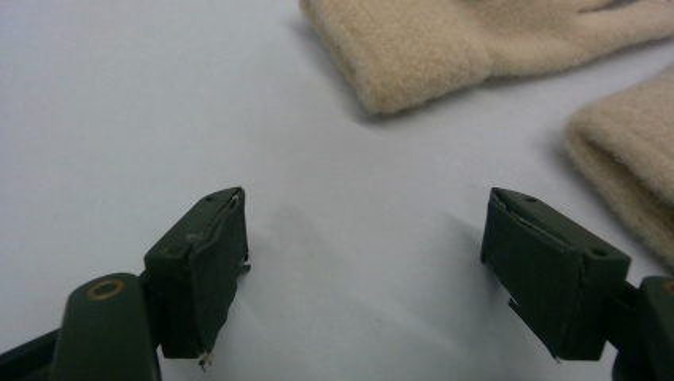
Checking the spot at pixel (363, 207) against the spot at pixel (283, 80), the one with less depth is the spot at pixel (363, 207).
The image puts the spot at pixel (541, 194) at a depth of 11.5 centimeters.
In camera coordinates, the spot at pixel (104, 134) has a depth of 12.7 centimeters.
The z-distance from the camera to the spot at pixel (127, 59) is 14.6 centimeters.
The range from the camera to the spot at pixel (557, 178) is 11.8 centimeters.
The camera's distance to the spot at pixel (145, 57) comes out to 14.7 centimeters.
Straight-line distance, the spot at pixel (557, 178) to the spot at pixel (127, 59): 17.6 centimeters.
